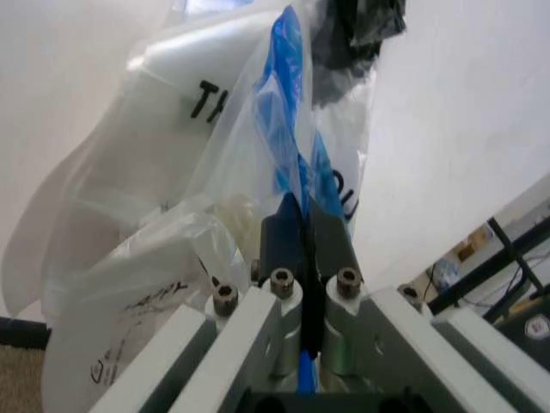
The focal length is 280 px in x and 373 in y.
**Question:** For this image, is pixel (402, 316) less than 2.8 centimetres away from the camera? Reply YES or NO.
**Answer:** NO.

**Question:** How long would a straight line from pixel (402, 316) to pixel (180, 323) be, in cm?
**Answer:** Estimated: 5.7 centimetres.

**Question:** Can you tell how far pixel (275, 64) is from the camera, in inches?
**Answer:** It's 5.8 inches away.

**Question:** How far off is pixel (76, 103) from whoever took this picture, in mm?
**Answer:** Roughly 250 millimetres.

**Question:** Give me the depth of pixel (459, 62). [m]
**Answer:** That's 0.333 metres.

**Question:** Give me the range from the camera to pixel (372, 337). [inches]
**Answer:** Somewhere near 3.0 inches.

